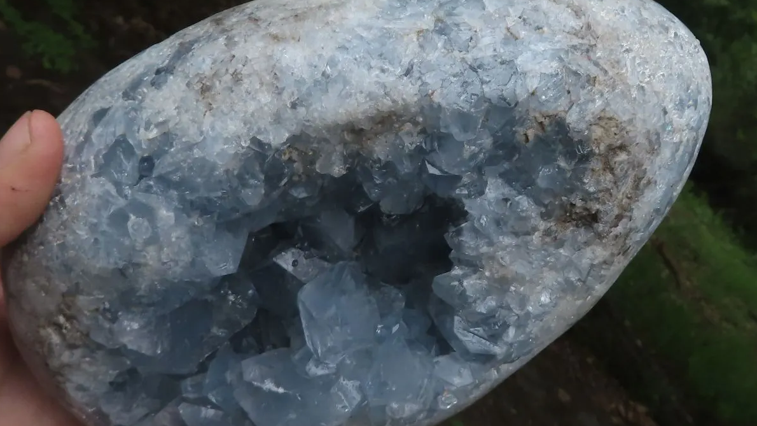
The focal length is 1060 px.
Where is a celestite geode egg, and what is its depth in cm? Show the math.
Location: (352, 210)
Edges: (23, 351), (700, 53)
Apparent size = sqrt((700 - 23)^2 + (351 - 53)^2) = 740 px
Actual size: about 15.5 cm
Distance from the camera = focal length * actual size / apparent size = 1060 * 15.5 / 740 = 22.2 cm
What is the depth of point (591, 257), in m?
0.231
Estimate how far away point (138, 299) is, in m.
0.218
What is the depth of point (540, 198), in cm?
22.5
